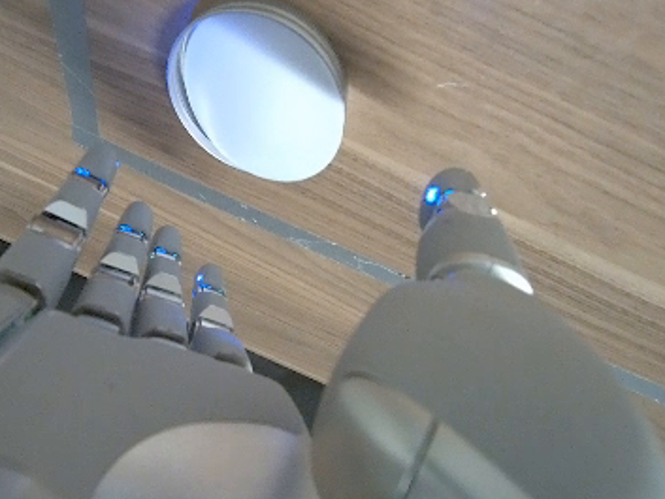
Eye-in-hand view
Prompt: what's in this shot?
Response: A grey robotic hand with blue lights on its fingers reaches over a wood-grain table towards a round white object.

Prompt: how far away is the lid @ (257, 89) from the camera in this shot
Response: 17.8 cm.

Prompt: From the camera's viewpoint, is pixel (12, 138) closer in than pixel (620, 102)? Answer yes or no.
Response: No.

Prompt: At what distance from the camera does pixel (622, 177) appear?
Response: 20.3 cm.

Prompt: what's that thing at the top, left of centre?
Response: It's a round, shallow white object with a rim, like a lid or dish.

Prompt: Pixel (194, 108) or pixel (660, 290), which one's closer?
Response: Pixel (194, 108).

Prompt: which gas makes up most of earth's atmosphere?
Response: nitrogen

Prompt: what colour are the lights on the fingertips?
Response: bright blue

